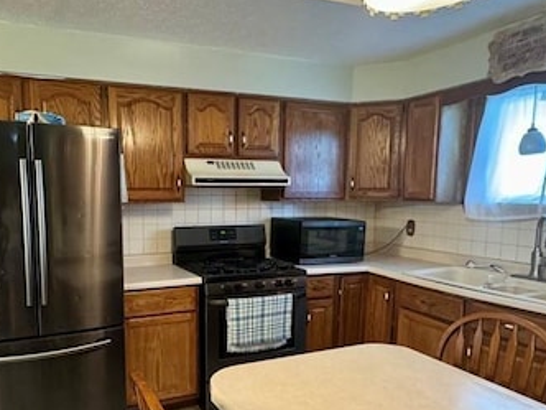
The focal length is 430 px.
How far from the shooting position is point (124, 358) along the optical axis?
7.41 ft

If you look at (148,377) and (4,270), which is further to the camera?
(148,377)

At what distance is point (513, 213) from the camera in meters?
3.00

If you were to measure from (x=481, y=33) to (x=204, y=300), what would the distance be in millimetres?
2366

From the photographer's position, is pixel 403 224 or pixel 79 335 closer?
pixel 79 335

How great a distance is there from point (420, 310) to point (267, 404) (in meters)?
1.99

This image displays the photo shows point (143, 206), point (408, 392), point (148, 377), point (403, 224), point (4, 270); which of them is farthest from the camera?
point (403, 224)

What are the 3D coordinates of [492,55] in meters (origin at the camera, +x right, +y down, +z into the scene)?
(1.27, -0.86, 2.99)

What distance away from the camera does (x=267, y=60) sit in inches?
128

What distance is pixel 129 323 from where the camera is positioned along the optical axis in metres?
2.41

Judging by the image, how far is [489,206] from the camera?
310cm

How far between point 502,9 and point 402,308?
1.78m

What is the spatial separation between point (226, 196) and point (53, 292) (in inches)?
64.4

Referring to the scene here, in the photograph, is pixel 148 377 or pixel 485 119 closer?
pixel 148 377

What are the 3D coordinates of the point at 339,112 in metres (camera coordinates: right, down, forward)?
(0.48, -0.69, 3.63)

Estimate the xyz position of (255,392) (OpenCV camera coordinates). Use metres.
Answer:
(-0.05, 0.54, 1.18)

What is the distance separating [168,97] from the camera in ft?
9.55

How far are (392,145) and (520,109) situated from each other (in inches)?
31.9

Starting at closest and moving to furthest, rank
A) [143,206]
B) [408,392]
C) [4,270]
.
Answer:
[408,392] → [4,270] → [143,206]

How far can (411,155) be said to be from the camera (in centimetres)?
341

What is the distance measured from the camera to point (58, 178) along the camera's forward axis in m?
2.02

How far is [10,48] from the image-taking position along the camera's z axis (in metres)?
2.37

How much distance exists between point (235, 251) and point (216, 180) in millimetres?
697
